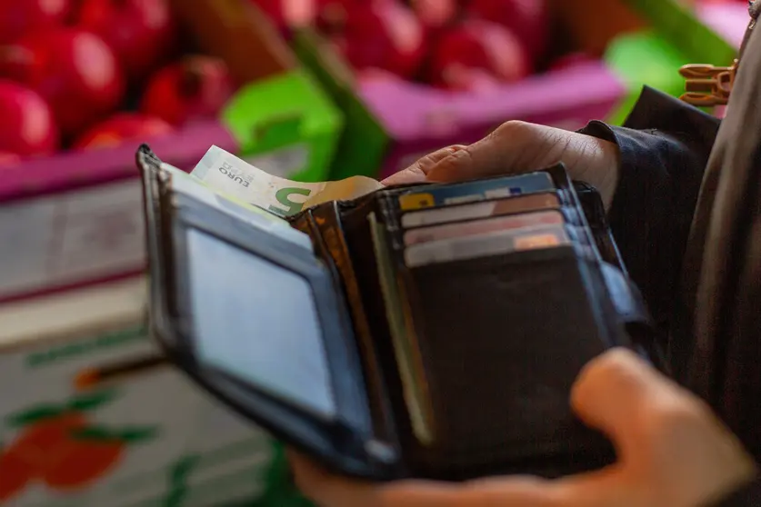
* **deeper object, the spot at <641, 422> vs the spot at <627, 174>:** the spot at <627, 174>
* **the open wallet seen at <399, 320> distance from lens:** 419 mm
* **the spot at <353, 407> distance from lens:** 397 mm
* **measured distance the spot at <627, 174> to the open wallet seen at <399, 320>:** 126 mm
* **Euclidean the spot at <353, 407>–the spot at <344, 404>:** 4 mm
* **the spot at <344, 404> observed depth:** 395 mm
